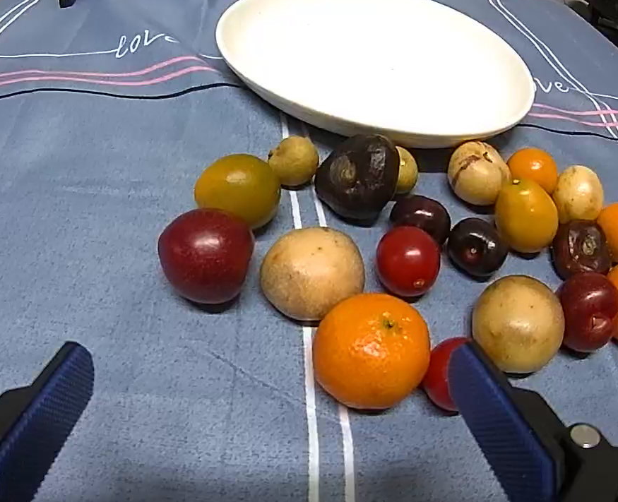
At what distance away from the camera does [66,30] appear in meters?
0.35

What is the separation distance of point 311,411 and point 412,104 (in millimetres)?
231

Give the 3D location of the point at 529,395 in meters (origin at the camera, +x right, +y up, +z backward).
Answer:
(0.049, -0.032, -0.083)

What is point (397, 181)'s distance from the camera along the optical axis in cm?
21.7

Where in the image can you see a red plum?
(206, 256)

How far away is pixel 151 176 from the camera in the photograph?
9.29 inches

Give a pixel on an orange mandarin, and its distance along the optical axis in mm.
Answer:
(372, 351), 149 mm

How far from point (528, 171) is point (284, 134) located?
154 millimetres

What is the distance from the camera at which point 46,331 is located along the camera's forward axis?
0.17 meters

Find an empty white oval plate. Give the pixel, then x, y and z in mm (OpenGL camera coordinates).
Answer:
(376, 58), at (59, 160, -338)

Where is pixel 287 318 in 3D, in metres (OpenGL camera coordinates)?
(-0.009, -0.030, -0.192)

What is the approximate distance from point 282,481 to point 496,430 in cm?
9.1

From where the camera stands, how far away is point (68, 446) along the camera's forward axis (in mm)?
140

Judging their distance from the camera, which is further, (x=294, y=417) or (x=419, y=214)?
(x=419, y=214)

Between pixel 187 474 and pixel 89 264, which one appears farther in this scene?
pixel 89 264

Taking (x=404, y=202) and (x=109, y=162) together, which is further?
(x=109, y=162)

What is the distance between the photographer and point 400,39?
0.36 meters

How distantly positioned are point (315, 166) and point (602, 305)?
6.65 inches

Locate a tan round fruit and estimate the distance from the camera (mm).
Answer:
(312, 272), 179 mm

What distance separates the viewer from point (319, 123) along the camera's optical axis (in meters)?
0.25

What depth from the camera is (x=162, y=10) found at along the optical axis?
0.37 meters
